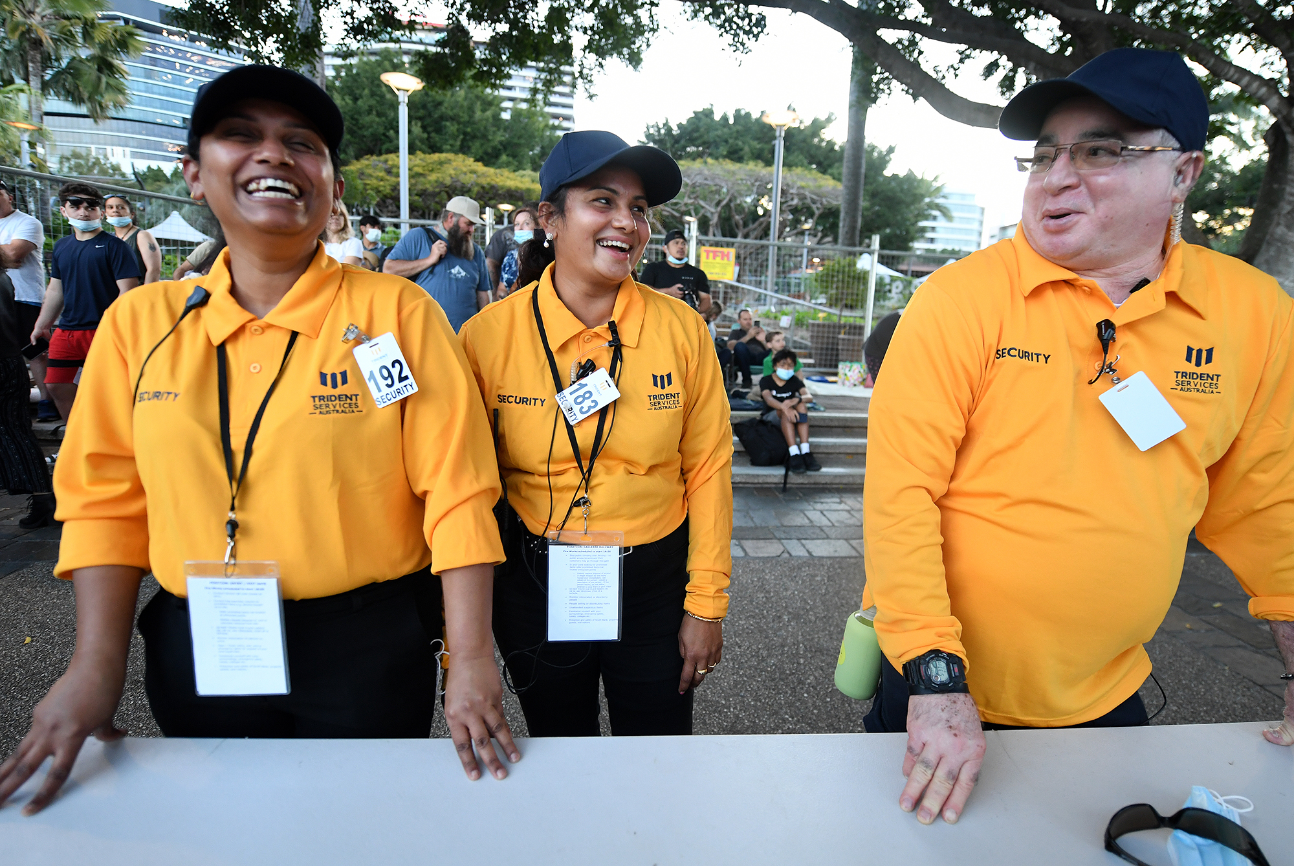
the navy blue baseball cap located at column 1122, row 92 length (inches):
9.1
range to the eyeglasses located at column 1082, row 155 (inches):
40.1
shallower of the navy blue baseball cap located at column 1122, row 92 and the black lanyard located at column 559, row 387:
navy blue baseball cap
